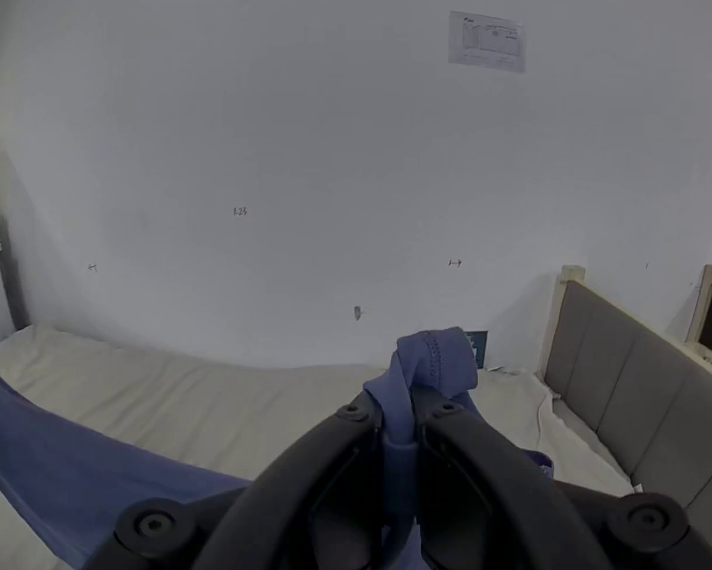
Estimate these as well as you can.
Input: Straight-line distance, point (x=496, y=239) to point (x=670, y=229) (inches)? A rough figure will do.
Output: roughly 29 in
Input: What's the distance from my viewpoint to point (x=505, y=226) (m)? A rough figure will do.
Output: It's about 0.86 m away.
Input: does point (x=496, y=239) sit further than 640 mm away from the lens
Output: yes
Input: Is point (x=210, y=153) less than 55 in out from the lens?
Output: yes
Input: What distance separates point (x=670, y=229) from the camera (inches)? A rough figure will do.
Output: The depth is 32 in.
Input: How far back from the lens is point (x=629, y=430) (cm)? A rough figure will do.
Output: Estimated at 47 cm.
